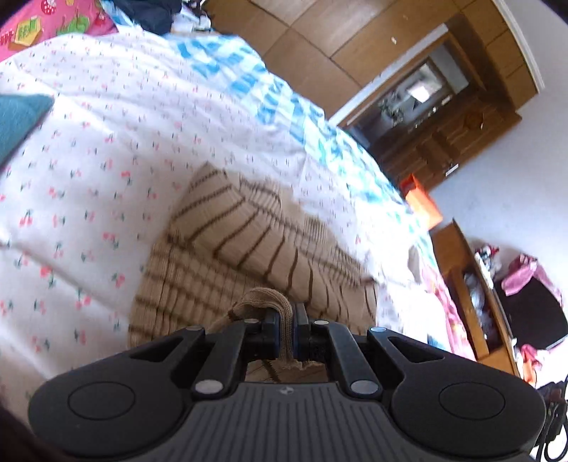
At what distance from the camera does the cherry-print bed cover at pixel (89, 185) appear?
0.7ft
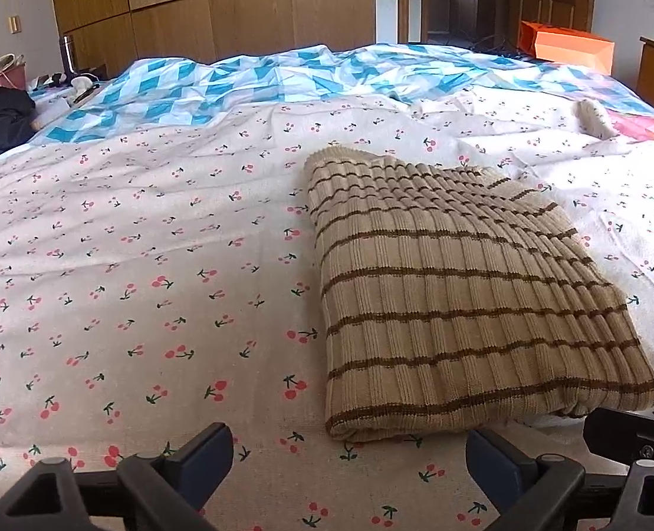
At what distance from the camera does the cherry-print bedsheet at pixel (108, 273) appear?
1.1ft
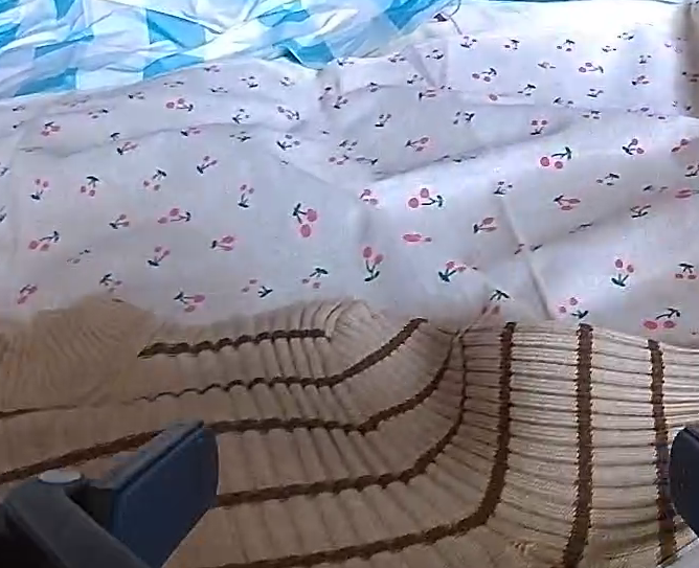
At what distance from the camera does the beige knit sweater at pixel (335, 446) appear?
0.9ft
